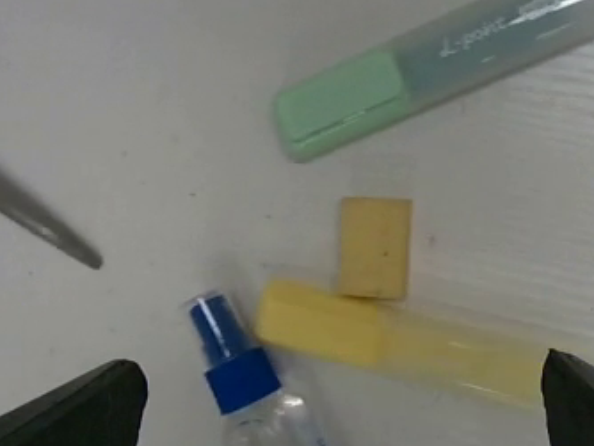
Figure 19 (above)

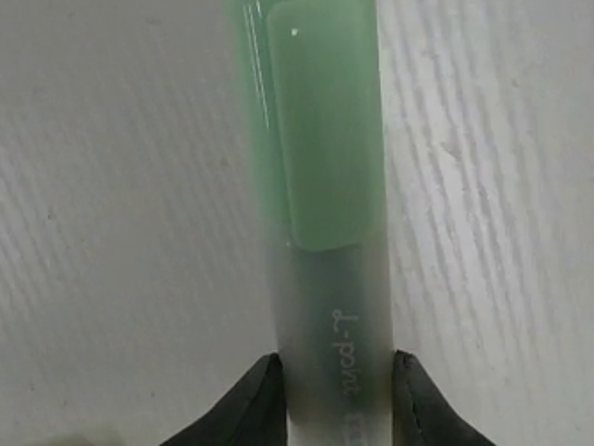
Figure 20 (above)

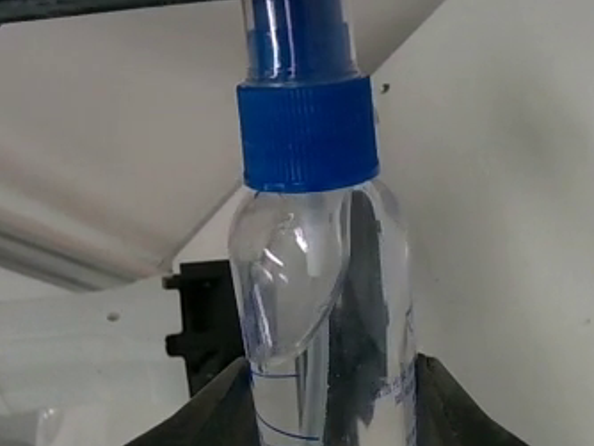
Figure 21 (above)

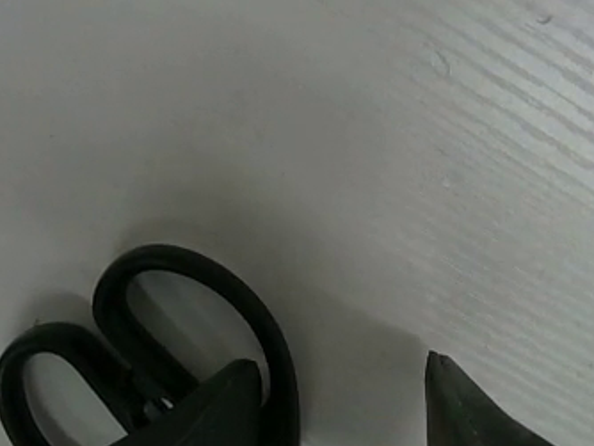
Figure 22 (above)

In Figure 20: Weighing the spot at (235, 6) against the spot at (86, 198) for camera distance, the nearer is the spot at (235, 6).
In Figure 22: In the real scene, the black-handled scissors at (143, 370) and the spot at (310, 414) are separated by 3.8 centimeters, point to point.
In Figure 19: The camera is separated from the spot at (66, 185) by 27.8 centimeters.
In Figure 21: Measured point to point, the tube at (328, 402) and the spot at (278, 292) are 2.1 centimeters apart.
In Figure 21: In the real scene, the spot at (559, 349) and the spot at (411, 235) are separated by 15.9 centimeters, point to point.
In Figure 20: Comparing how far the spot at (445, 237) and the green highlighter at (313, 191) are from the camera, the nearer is the green highlighter at (313, 191).
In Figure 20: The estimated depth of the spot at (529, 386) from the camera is 17.3 centimeters.
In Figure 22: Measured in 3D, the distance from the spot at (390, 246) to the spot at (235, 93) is 4.6 centimeters.
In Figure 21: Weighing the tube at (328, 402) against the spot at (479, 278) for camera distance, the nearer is the tube at (328, 402).
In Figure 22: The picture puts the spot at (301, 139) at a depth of 15.0 centimeters.
